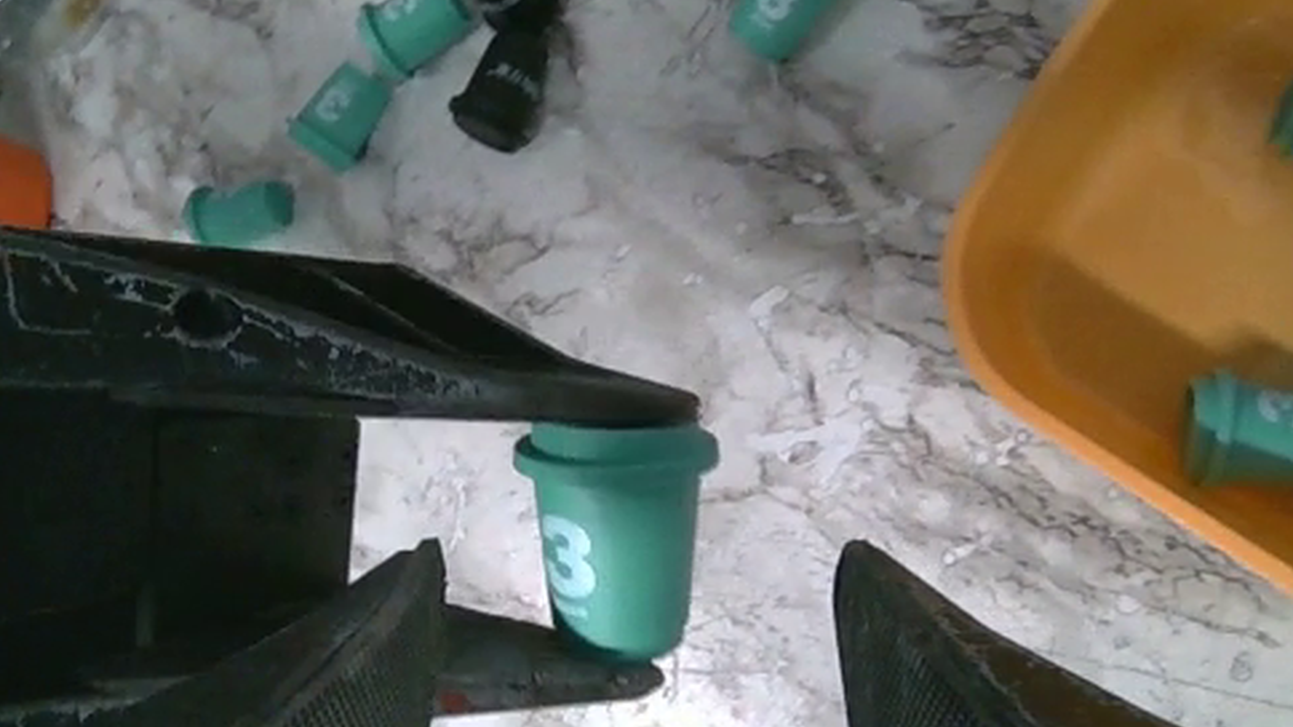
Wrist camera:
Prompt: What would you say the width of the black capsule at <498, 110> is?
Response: Just about 1.2 inches.

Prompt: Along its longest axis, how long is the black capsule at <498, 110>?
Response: 2.0 inches or so.

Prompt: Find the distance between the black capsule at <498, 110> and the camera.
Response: 16.4 inches from the camera.

